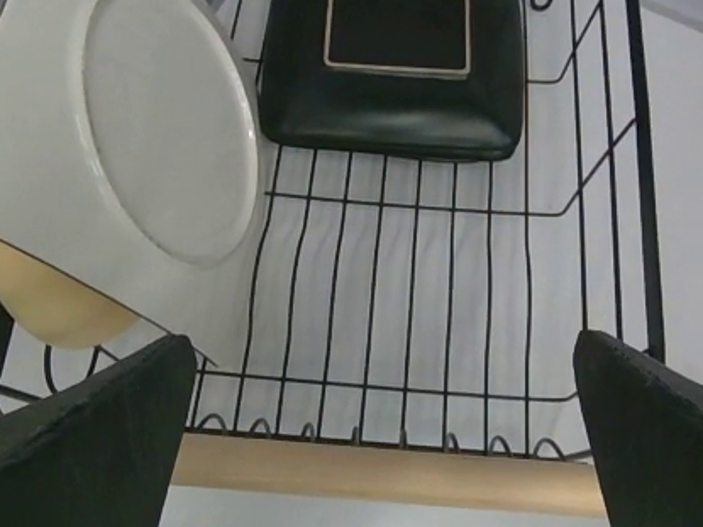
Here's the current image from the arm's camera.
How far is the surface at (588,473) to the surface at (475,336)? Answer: 229 mm
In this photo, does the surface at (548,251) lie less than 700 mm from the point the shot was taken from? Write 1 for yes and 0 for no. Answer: 1
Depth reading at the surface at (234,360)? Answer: 446 mm
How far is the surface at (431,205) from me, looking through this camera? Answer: 499 mm
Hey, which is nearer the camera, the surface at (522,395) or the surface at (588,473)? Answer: the surface at (588,473)
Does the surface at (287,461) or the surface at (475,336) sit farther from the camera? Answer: the surface at (475,336)
